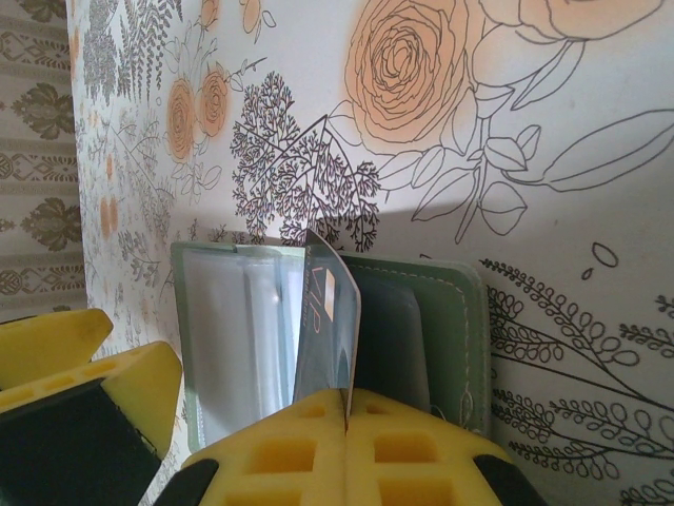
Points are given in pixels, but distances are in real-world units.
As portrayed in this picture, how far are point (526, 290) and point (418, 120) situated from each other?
1.66 inches

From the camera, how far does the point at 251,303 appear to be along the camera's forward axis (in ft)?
0.500

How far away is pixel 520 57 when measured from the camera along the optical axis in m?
0.071

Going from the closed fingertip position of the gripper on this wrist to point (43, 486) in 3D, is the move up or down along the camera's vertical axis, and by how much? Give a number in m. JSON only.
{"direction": "down", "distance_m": 0.028}

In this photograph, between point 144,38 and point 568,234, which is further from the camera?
point 144,38

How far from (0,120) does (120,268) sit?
321mm

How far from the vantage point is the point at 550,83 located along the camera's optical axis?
0.068 m

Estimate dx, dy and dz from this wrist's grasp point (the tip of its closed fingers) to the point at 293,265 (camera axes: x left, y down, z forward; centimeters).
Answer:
(1.6, -3.2, 3.8)

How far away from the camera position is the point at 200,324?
0.188 meters

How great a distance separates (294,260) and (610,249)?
0.089 meters

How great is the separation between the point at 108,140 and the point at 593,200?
1.183 feet

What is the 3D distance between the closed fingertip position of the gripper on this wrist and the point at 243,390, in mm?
84

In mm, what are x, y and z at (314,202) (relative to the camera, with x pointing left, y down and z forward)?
(8, -15, 121)

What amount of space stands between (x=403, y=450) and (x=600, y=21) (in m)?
0.076

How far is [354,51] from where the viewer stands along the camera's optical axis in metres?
0.104

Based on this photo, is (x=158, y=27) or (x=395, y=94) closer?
(x=395, y=94)

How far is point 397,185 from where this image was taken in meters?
0.096

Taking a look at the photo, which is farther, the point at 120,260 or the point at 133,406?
the point at 120,260

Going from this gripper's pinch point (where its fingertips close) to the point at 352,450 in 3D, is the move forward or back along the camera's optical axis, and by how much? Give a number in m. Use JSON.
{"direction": "back", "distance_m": 0.028}

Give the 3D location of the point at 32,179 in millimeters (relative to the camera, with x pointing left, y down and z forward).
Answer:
(384, -91, 507)

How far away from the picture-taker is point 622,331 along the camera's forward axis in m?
0.062

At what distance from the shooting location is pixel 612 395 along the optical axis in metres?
0.064

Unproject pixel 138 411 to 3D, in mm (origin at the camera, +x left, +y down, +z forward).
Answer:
(65, 51, 131)

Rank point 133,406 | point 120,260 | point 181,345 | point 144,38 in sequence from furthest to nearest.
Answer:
point 120,260, point 144,38, point 181,345, point 133,406

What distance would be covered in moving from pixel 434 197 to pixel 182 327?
16.1cm

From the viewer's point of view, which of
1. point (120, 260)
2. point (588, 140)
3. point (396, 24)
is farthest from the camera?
point (120, 260)

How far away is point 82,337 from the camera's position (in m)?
0.223
